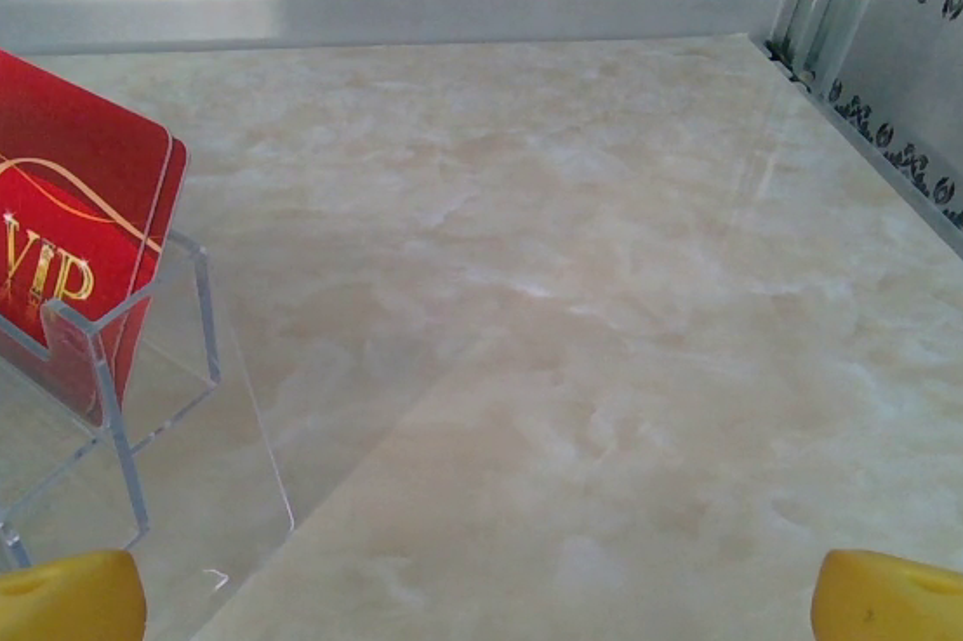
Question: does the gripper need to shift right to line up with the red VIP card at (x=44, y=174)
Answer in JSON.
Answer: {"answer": false}

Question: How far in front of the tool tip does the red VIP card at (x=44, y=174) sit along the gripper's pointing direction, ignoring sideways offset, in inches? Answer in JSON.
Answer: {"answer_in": 2.4}

